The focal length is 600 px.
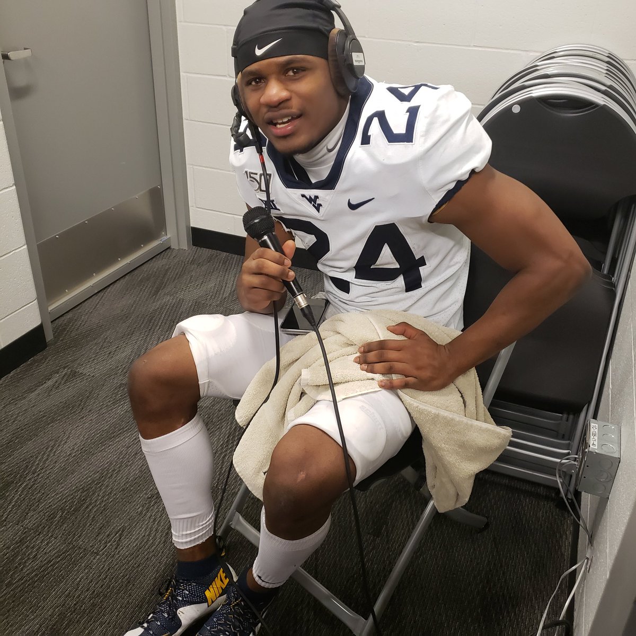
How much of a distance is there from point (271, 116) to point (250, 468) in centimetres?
61

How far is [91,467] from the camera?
1626 mm

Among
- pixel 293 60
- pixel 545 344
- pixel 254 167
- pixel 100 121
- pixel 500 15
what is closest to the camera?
pixel 293 60

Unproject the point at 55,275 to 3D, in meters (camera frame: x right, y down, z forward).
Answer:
(-1.01, -0.16, 2.29)

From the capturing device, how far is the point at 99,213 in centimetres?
243

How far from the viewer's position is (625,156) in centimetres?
126

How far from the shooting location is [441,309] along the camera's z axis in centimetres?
117

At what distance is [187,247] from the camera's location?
2.88m

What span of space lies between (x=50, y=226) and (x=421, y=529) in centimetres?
174

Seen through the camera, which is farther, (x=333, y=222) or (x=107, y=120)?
(x=107, y=120)

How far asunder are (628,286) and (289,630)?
1.18m

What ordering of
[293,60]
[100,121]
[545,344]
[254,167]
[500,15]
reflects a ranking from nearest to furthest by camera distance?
[293,60] → [254,167] → [545,344] → [500,15] → [100,121]

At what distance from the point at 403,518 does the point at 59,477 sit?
910 mm

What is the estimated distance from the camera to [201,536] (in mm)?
1195

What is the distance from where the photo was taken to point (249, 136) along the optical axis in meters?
1.19

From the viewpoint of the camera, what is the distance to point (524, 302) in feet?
3.30

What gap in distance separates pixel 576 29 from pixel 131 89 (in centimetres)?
165

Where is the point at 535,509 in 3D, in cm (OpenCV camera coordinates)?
(56, 50, 156)

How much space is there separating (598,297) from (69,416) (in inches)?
58.4

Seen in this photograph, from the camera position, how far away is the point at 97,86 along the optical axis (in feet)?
7.41

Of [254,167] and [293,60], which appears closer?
[293,60]

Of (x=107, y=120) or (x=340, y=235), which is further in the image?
(x=107, y=120)

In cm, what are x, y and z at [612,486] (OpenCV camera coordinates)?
(58, 33, 118)
